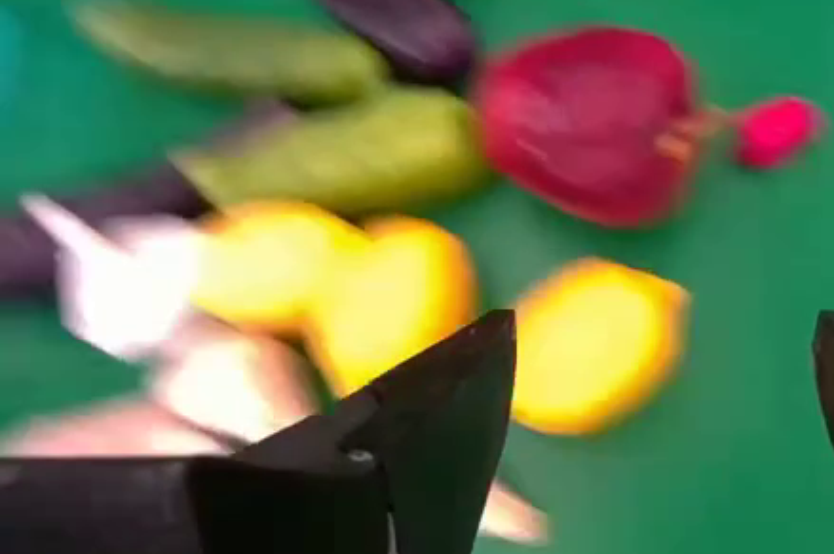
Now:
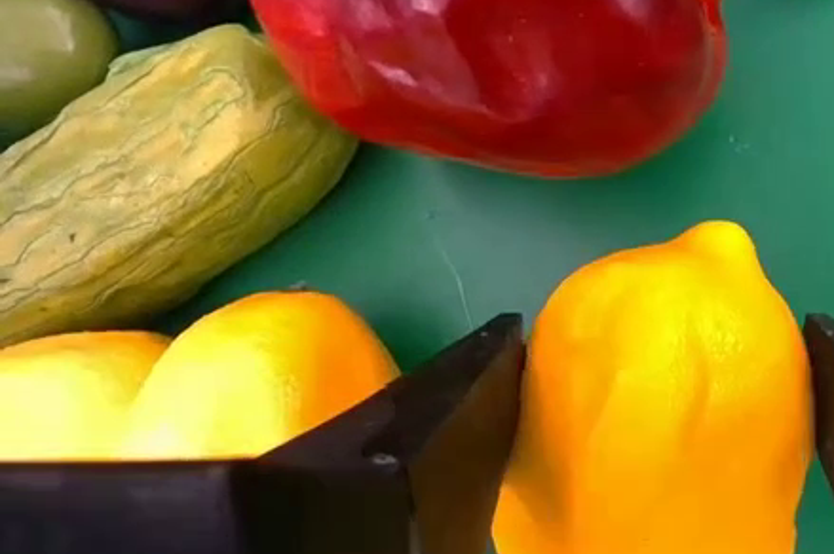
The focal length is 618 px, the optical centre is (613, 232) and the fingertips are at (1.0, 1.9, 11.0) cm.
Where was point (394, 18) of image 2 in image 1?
[543, 130]
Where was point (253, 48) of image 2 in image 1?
[459, 112]
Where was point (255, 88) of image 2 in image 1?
[452, 131]
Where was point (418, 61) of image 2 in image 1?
[543, 148]
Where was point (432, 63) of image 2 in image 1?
[548, 150]
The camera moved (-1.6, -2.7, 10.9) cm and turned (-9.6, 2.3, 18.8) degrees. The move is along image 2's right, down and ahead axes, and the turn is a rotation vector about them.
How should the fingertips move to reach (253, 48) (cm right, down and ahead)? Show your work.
Same point in image 1: (459, 112)
Lens distortion: small
With the camera's turn undone = (459, 112) rotated by (9.6, -2.3, -18.8) degrees = (376, 64)
Disparity in x = 376 - 253 = 123 px
Pixels from centre = 376 - 613 = -237 px
Depth = (focal length · move right - pixels from centre · move ahead) / disparity = (618 · (-1.6) - (-237) · 10.9) / 123 = (-988.8 - (-2583.3)) / 123 = 1594.5 / 123 = 13.0 cm
Right of the camera = (x - centre x) · depth / focal length = (253 - 613) · 13.0 / 618 = -7.6 cm
Down from the camera = (y - centre y) · depth / focal length = (48 - 232) · 13.0 / 618 = -3.9 cm
Offset = (right, down, depth) - fingertips = (-7.6, -3.9, 13.0) - (1.0, 1.9, 11.0) = (-8.6, -5.8, 2.0) cm
Between the fingers? no
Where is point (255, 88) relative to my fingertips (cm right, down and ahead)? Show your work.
Same point in image 1: (452, 131)
Lens distortion: small
With the camera's turn undone = (452, 131) rotated by (9.6, -2.3, -18.8) degrees = (377, 86)
Disparity in x = 377 - 255 = 122 px
Pixels from centre = 377 - 613 = -236 px
Depth = (focal length · move right - pixels from centre · move ahead) / disparity = (618 · (-1.6) - (-236) · 10.9) / 122 = (-988.8 - (-2572.4)) / 122 = 1583.6 / 122 = 13.0 cm
Right of the camera = (x - centre x) · depth / focal length = (255 - 613) · 13.0 / 618 = -7.5 cm
Down from the camera = (y - centre y) · depth / focal length = (88 - 232) · 13.0 / 618 = -3.0 cm
Offset = (right, down, depth) - fingertips = (-7.5, -3.0, 13.0) - (1.0, 1.9, 11.0) = (-8.5, -4.9, 2.0) cm
Between the fingers? no
